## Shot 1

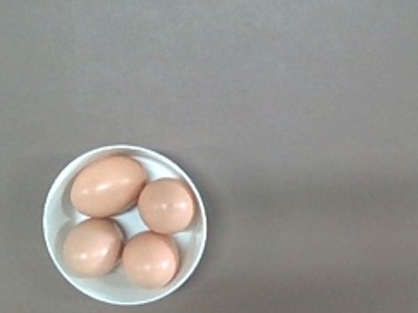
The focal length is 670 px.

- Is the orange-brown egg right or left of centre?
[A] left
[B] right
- [A]
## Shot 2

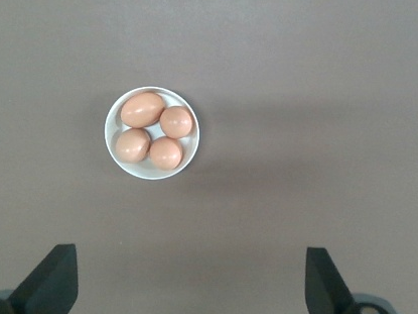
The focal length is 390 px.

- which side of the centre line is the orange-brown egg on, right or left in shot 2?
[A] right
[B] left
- [B]
